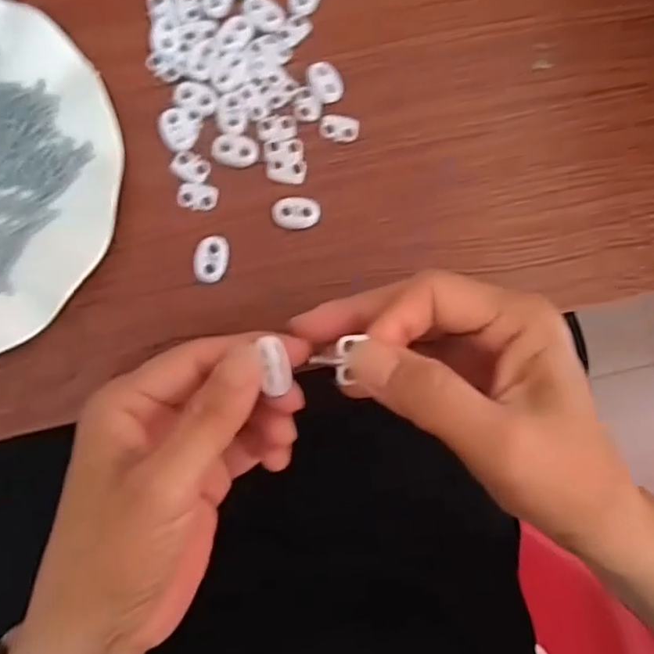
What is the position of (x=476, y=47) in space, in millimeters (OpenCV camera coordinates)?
(85, -159, 345)

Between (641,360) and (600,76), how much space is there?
652 mm

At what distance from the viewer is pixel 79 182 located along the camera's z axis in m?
0.293

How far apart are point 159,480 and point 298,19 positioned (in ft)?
0.817

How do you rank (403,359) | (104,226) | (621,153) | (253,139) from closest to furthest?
1. (403,359)
2. (104,226)
3. (253,139)
4. (621,153)

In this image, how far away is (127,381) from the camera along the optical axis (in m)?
0.239

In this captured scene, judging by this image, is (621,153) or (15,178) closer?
(15,178)

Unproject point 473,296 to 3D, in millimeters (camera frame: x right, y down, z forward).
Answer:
(54, -12, 231)

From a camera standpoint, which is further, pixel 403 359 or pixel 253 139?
pixel 253 139

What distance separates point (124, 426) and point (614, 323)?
0.866m

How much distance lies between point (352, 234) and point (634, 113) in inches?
6.99

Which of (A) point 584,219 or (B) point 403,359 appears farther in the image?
(A) point 584,219

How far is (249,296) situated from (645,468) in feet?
2.605

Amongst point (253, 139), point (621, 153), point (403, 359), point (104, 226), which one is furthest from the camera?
point (621, 153)

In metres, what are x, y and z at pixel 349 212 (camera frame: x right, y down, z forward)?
(0.012, -0.060, 0.323)

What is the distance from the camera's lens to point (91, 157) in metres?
0.293

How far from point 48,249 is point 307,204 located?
0.421ft

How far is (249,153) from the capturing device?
1.037 ft

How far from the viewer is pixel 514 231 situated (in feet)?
1.094

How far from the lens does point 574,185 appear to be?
34.4 centimetres

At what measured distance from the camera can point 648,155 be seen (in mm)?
350

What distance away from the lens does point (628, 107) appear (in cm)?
34.7

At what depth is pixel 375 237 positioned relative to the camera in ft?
1.063
